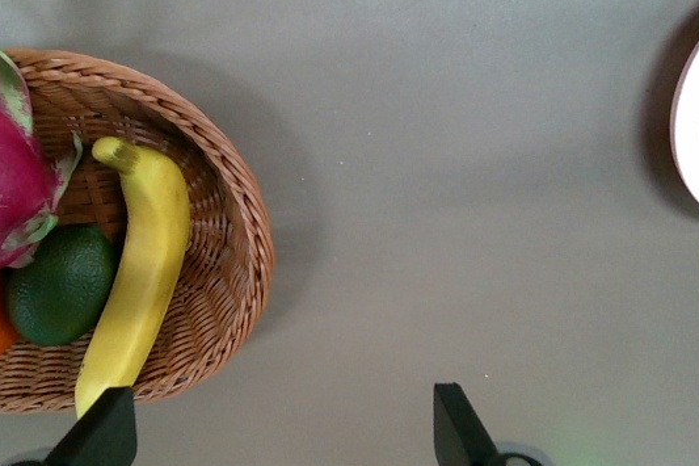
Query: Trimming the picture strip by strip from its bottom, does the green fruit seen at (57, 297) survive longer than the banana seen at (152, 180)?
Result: no
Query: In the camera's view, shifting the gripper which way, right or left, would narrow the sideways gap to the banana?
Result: left
